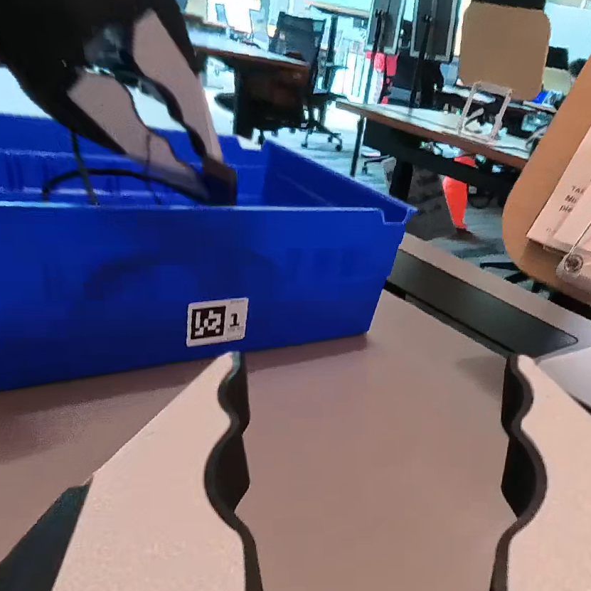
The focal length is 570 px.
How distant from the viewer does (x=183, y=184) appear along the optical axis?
1.294ft

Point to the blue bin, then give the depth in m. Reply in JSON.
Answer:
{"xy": [107, 285], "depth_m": 0.328}

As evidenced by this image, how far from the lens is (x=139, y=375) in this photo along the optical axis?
0.360m

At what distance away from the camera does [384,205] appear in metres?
0.442

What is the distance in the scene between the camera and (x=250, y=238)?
1.176 feet

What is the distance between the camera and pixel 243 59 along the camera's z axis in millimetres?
3391

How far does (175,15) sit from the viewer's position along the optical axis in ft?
1.171

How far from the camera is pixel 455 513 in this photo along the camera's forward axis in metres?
0.271
